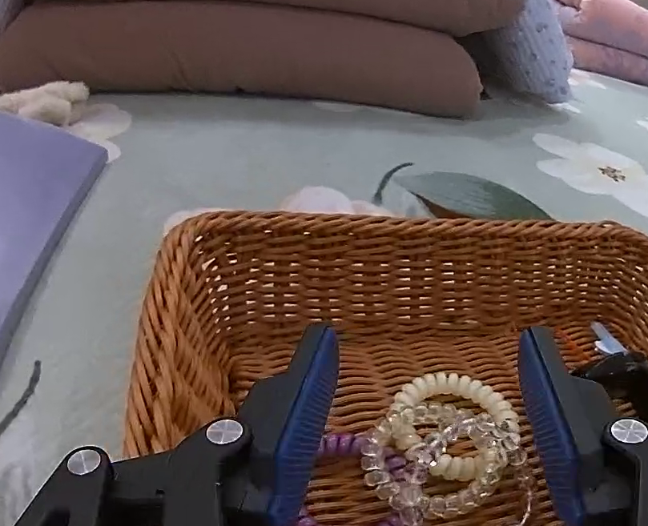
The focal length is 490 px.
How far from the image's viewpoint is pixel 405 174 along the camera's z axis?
17.29 inches

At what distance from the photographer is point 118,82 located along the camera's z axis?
49.9cm

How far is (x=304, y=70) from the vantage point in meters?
0.53

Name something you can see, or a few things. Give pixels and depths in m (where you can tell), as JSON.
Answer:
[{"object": "cream coil bracelet", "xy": [449, 401]}, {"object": "wicker basket", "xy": [363, 269], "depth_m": 0.247}, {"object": "clear bead bracelet", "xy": [443, 469]}]

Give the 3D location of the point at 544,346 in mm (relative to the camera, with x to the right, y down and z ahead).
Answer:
(48, 20, 101)

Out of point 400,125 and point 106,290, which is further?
point 400,125

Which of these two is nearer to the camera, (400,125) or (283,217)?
(283,217)

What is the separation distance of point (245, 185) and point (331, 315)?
176mm

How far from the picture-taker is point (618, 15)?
96.9 cm

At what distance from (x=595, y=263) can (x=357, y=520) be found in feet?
0.68

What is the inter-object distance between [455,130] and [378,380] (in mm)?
401

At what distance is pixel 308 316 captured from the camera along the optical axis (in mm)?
250

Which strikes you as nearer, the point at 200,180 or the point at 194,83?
the point at 200,180

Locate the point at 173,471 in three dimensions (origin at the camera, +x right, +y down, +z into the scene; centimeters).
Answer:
(-2.6, 3.5, 7.5)

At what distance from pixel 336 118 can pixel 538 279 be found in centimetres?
32.8

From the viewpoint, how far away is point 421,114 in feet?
1.89

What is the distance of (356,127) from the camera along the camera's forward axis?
51.0 cm

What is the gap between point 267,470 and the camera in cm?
7.9
